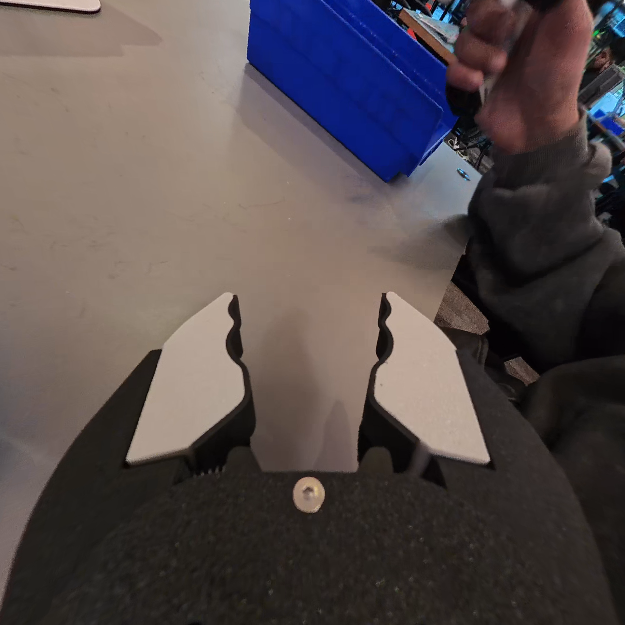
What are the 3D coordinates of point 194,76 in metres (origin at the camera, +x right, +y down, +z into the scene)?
(-0.136, -0.271, 0.302)

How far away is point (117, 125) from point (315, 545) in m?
0.314

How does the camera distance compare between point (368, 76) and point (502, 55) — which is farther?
point (368, 76)

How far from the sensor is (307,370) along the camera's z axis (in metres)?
0.192

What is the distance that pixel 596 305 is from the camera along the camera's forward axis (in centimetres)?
30.0

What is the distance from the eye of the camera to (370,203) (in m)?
0.334

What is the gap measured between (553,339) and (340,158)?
36.7cm

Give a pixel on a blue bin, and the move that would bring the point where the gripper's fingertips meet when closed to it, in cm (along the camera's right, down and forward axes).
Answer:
(345, 84), offset (4.1, -27.0, 17.9)

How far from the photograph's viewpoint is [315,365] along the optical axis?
19.7 cm

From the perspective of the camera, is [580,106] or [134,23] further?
[134,23]

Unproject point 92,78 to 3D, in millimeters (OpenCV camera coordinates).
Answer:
(-198, -210, 236)

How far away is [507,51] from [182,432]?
1.211 feet

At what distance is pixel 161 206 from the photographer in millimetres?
205

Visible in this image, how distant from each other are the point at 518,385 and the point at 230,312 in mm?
418

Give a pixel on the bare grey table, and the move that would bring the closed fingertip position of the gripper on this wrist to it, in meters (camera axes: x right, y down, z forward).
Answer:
[135, 202], offset (-0.132, -0.073, 0.054)

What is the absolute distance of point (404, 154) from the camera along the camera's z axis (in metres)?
0.338

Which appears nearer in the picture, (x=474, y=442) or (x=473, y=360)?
(x=474, y=442)

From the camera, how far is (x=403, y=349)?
89 millimetres

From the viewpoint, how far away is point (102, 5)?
0.291m
